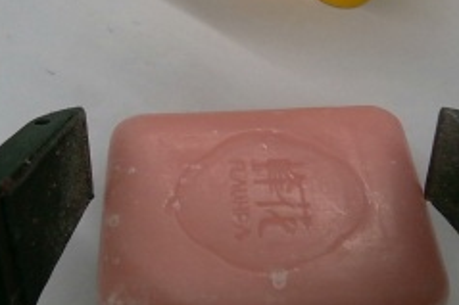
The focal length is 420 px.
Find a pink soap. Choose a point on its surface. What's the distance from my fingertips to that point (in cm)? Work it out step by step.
Where the fingertips would meet: at (257, 139), depth ~ 11.2 cm
Pink soap: at (267, 234), depth ~ 7.8 cm
Ahead = object depth - fingertip depth = 7.8 - 11.2 = -3.4 cm
Right of the fingertips ~ -0.1 cm
Down from the fingertips ~ 1.6 cm
Distance = sqrt(ahead**2 + right**2 + down**2) = sqrt((-3.4)**2 + (-0.1)**2 + 1.6**2) = 3.8 cm
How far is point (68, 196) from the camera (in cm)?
8.5
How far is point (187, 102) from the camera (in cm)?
14.3
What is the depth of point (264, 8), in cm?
16.6
